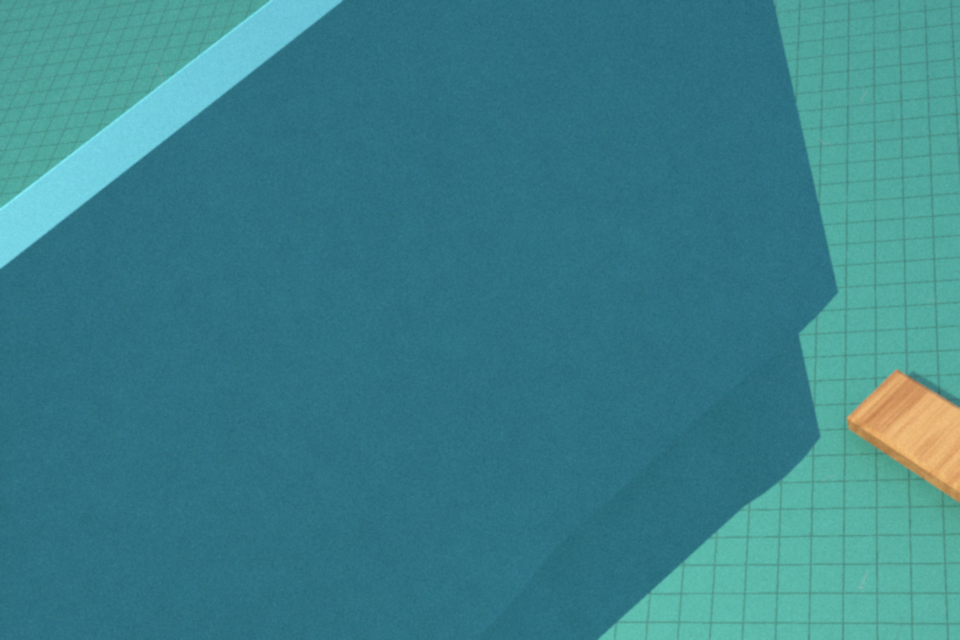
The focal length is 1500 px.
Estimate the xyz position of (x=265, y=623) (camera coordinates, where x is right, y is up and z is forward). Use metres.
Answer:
(-0.041, -0.058, 0.288)

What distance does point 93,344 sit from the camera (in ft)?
0.757

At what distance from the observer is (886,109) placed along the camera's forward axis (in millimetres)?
705

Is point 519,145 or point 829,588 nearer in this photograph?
point 519,145

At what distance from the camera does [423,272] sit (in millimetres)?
268

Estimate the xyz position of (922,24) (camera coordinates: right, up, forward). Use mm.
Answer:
(216, 144, 732)

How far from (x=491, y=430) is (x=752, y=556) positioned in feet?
1.003

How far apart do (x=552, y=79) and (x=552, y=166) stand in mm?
18

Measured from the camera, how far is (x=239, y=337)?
24.8cm

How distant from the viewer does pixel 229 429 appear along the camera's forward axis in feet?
0.842

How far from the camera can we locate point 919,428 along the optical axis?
58.0cm

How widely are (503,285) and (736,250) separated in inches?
2.61

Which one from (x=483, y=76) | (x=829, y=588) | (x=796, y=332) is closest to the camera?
(x=483, y=76)

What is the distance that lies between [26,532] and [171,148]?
0.068 metres

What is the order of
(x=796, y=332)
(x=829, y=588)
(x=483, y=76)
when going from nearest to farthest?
1. (x=483, y=76)
2. (x=796, y=332)
3. (x=829, y=588)

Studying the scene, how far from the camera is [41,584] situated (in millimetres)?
248

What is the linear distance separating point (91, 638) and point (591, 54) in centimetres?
13.6

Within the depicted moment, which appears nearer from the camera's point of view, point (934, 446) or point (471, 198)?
point (471, 198)

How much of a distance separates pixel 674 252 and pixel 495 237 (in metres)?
0.052

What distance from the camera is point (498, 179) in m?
0.269

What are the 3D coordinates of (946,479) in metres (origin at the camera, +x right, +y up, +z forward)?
(0.176, -0.060, 0.565)

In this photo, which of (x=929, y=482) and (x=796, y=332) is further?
(x=929, y=482)

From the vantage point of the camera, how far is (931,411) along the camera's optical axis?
1.914 feet
